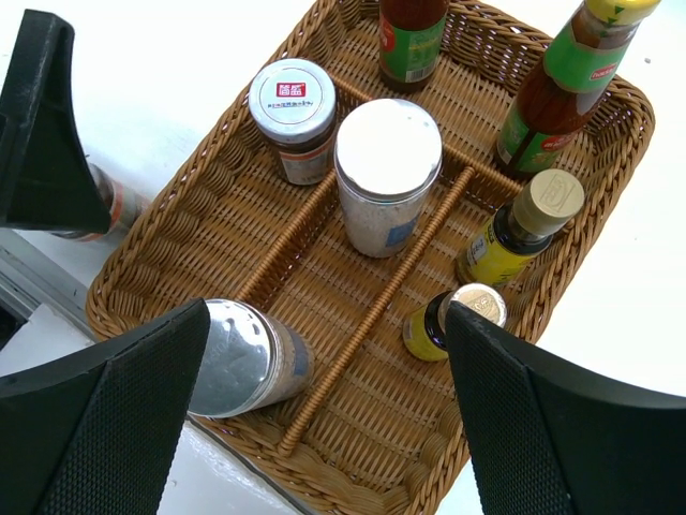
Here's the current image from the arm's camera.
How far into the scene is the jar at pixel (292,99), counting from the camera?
roughly 11.5 inches
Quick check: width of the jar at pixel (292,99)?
roughly 2.2 inches
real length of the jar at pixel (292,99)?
roughly 3.9 inches
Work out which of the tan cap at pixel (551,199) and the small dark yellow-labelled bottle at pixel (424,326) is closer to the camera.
the tan cap
